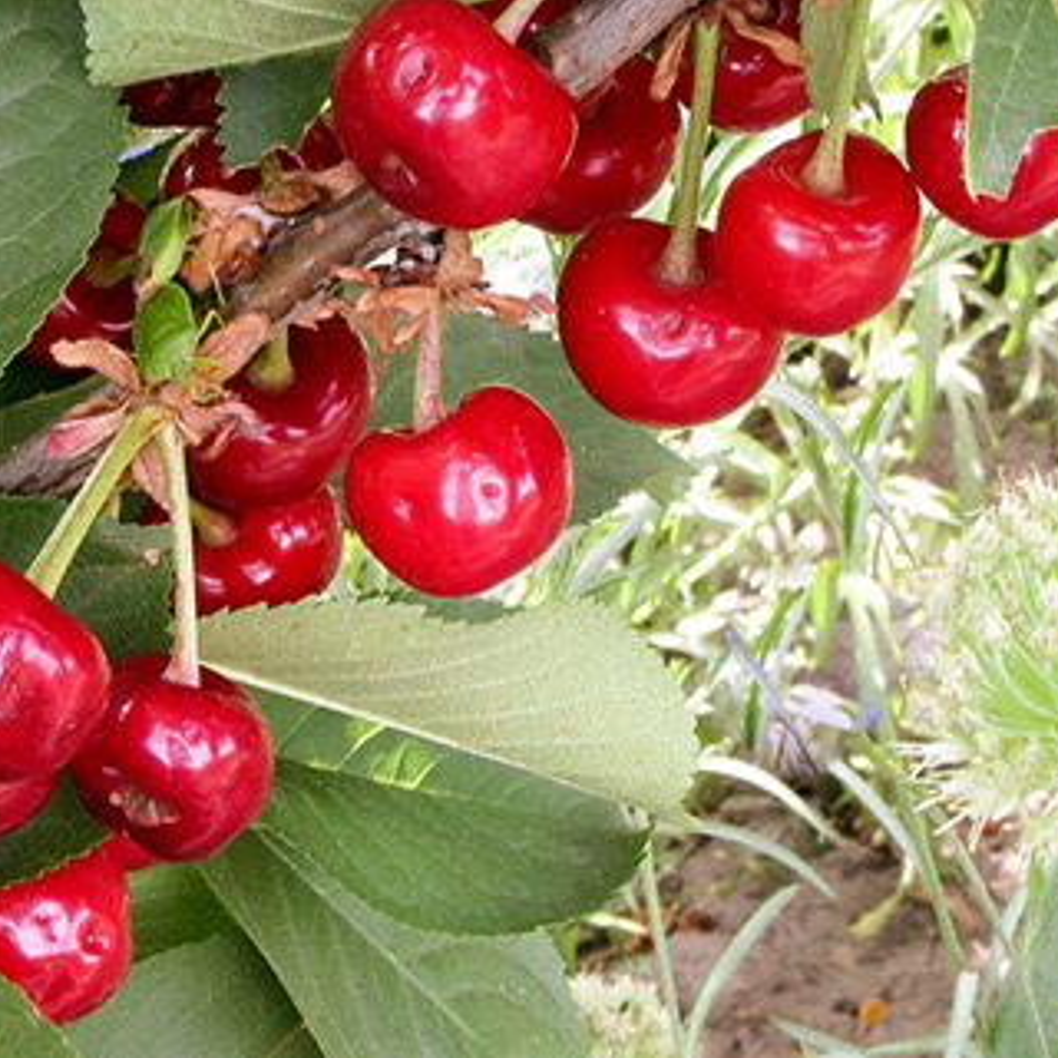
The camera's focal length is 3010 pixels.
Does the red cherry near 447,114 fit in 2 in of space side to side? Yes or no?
Yes
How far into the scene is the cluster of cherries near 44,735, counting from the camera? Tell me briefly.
The range from the camera to the cluster of cherries near 44,735 is 10.9 in.
